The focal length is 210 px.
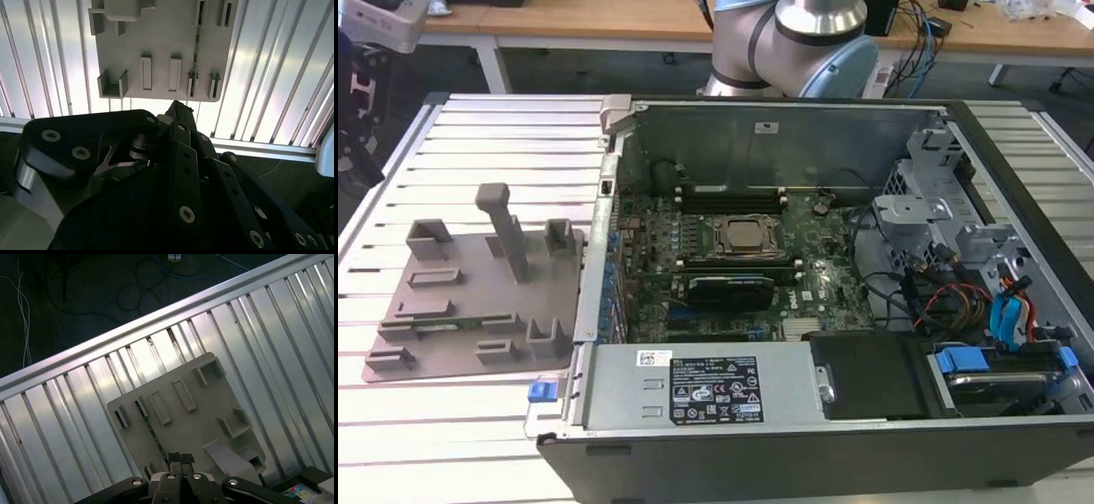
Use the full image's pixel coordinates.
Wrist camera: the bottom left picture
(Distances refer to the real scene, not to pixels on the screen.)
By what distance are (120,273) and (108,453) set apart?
1.144m

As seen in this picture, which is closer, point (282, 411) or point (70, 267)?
point (282, 411)

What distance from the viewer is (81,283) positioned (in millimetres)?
1191

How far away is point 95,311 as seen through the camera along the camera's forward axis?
3.909ft

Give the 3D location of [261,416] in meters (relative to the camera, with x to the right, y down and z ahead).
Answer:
(0.171, 0.061, 0.368)

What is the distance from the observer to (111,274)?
3.928 ft

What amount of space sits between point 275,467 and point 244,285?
33.6 centimetres

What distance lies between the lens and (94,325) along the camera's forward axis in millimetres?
1189

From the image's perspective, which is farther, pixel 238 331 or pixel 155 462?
pixel 238 331

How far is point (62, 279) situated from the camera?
118.6 cm

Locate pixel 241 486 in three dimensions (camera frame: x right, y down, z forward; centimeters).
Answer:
(4.0, 5.5, 10.8)

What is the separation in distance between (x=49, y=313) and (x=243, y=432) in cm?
125.6

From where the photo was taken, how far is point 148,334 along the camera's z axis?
14.48 inches

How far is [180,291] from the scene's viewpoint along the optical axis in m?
1.215

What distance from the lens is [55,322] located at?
1.185 meters

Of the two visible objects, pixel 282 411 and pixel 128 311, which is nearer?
pixel 282 411

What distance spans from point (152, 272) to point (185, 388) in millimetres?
1088
